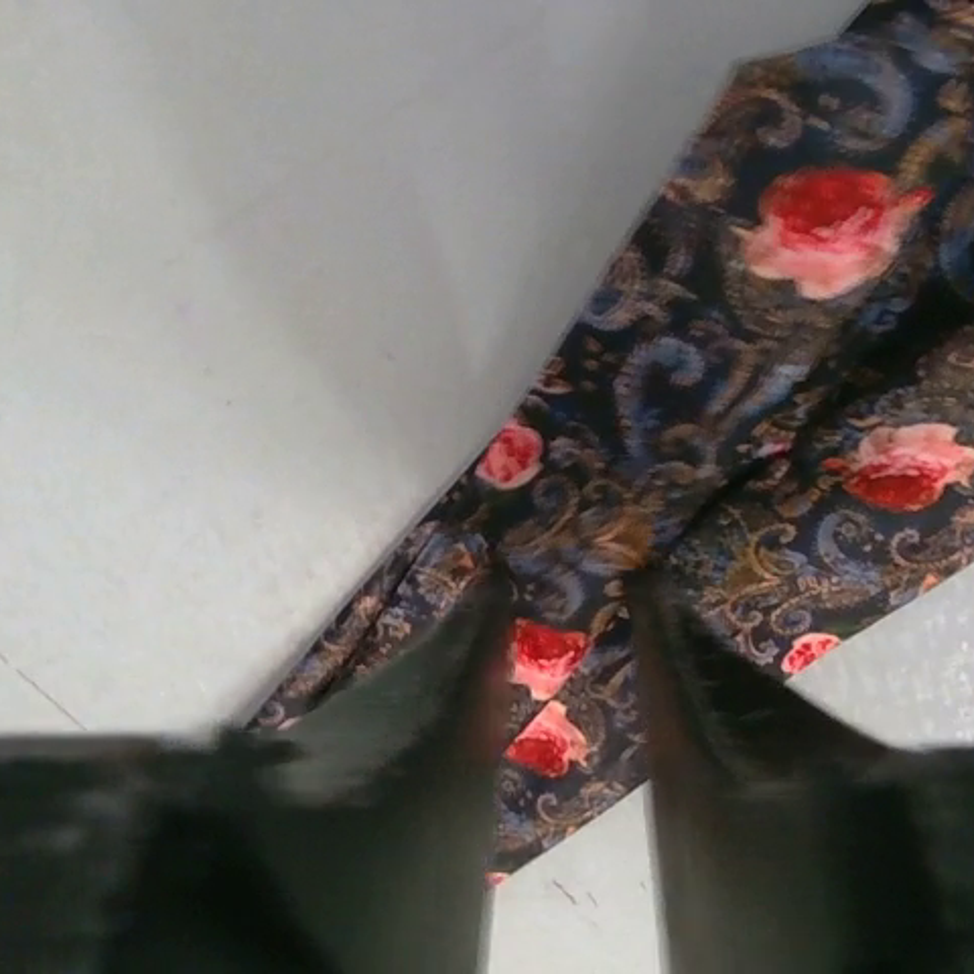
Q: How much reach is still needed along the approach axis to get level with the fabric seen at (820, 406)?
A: 0.3 inches
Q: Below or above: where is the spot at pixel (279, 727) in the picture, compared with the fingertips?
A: below
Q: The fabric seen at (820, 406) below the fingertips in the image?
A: no
